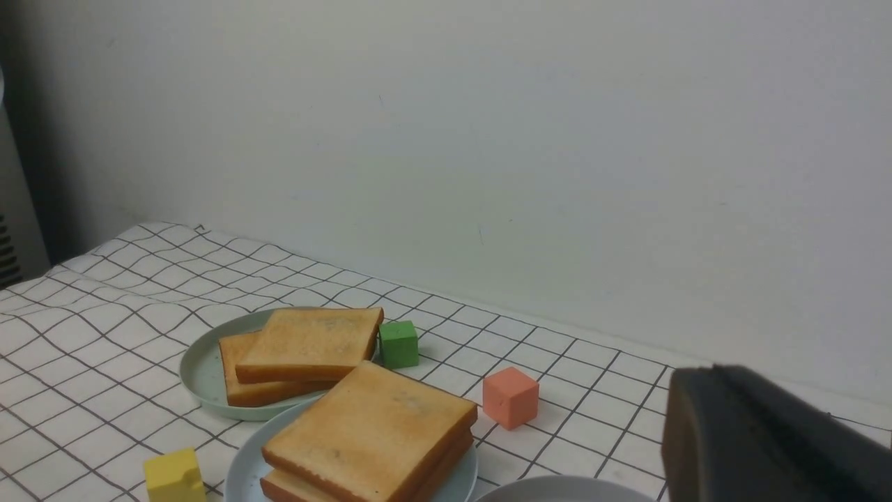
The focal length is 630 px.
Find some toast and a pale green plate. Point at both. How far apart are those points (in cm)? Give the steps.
Toast: at (314, 342), depth ≈ 61.2 cm
Pale green plate: at (203, 381), depth ≈ 61.3 cm
Difference across the image ≈ 11.4 cm
Depth difference = 61.3 − 61.2 = 0.1 cm
Distance = √(difference across the image² + depth difference²) = √(11.4² + 0.1²) = 11.4 cm
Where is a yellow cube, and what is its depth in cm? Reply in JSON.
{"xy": [171, 464], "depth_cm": 46.1}
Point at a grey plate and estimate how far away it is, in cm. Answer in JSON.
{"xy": [249, 468], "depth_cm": 49.7}
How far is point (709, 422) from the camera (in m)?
0.09
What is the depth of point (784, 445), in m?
0.09
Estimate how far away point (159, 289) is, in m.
0.80
